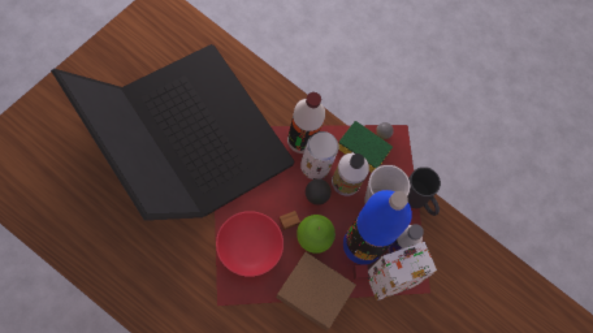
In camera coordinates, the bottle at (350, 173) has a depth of 1.37 metres.
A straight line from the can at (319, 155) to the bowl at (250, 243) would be 0.24 metres long.
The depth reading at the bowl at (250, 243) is 1.39 metres.
